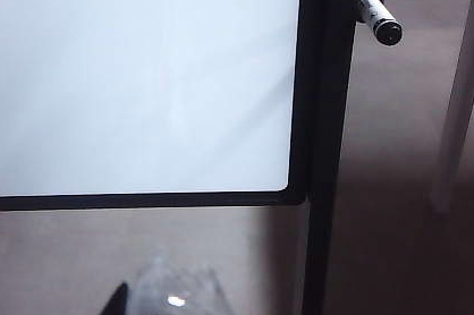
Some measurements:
Operator: Tell me if the tool tip is pointed at the whiteboard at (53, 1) with no more than 2 inches of miss.
A. Yes B. No
Robot: B
Operator: how far sideways is the marker pen from the tool tip
A. right by 5.4 inches B. left by 5.4 inches
Robot: A
Operator: how far forward along the tool axis is the marker pen relative to the finger tips
A. 7.1 inches B. 15.9 inches C. 23.9 inches D. 10.6 inches
Robot: D
